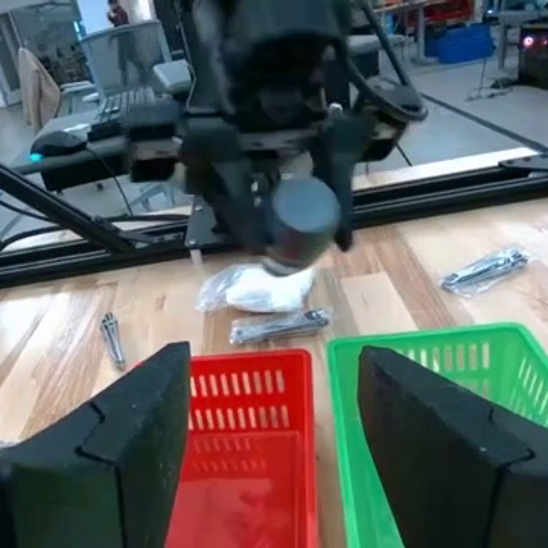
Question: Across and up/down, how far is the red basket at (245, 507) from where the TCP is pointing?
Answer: Left 0.000m, down 0.165m

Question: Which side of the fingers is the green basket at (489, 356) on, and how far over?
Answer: Right 0.144m

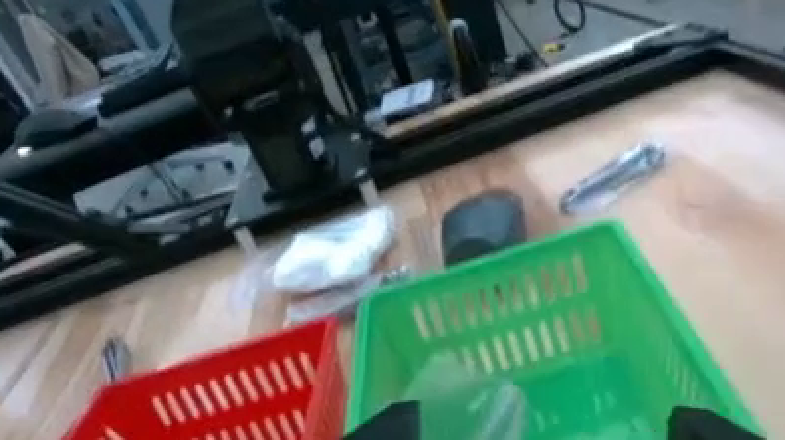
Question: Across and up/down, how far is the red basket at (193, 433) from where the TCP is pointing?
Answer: Left 0.141m, down 0.095m

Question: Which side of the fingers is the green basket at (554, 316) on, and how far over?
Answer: Right 0.020m

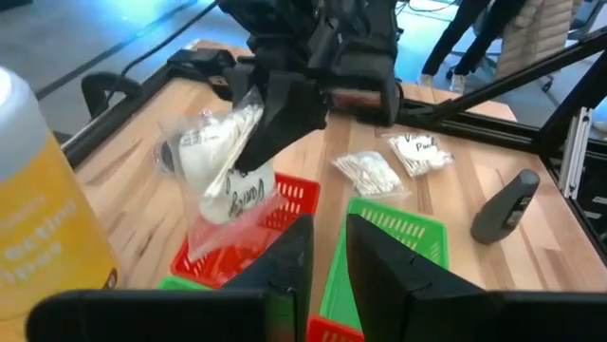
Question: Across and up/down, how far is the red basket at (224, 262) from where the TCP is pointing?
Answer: Left 0.099m, down 0.149m

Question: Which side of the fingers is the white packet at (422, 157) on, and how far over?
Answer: Right 0.173m

